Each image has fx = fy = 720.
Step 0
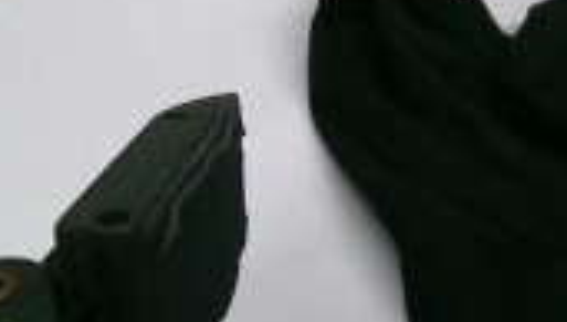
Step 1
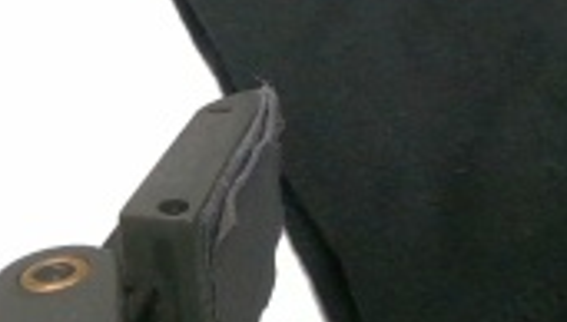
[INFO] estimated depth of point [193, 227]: 0.074 meters
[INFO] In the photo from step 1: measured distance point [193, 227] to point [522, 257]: 0.073 meters
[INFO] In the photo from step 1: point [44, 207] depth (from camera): 0.128 meters
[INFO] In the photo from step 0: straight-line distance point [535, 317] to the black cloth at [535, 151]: 0.055 meters
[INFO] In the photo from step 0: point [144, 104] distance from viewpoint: 0.238 meters
